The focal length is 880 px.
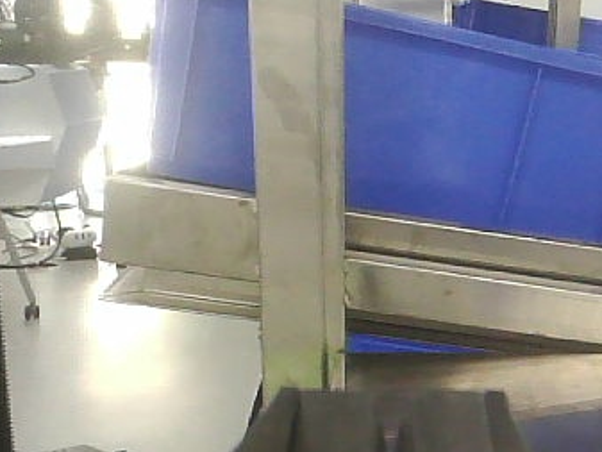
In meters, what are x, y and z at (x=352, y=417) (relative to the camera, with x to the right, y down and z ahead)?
(0.006, 0.022, 0.100)

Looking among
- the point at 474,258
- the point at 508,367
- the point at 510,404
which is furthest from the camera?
the point at 474,258

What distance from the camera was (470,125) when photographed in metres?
0.739

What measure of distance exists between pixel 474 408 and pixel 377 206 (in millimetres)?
646

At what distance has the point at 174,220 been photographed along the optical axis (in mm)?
684

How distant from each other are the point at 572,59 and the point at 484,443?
0.683 m

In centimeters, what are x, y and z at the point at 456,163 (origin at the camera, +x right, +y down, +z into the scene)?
(13.2, -5.3, 74.5)

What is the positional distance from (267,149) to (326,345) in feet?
0.490

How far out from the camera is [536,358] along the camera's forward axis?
2.129 ft

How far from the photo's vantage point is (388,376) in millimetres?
619

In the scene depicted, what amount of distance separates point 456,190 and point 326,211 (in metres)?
0.168

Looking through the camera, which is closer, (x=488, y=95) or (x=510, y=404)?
(x=510, y=404)

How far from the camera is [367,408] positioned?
102mm

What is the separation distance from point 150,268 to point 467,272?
0.245 m

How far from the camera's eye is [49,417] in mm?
2217

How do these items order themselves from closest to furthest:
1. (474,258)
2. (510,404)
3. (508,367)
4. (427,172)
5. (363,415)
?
(363,415)
(510,404)
(508,367)
(474,258)
(427,172)

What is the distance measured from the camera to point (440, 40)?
706 mm

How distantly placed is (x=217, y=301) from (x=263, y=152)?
0.136 meters

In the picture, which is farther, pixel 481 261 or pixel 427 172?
pixel 427 172

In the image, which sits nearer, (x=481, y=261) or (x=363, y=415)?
(x=363, y=415)

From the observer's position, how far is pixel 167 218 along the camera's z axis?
2.243ft

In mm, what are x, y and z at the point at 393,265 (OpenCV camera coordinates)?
(69, 29, 650)

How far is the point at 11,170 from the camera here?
122.7cm
